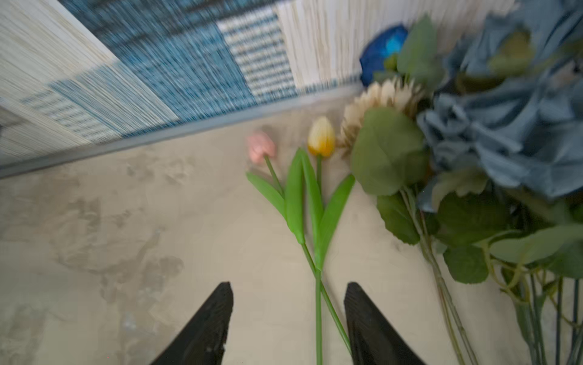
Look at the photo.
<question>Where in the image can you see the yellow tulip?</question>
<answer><320, 136></answer>
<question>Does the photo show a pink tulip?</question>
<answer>yes</answer>
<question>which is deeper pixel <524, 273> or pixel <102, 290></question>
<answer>pixel <102, 290></answer>
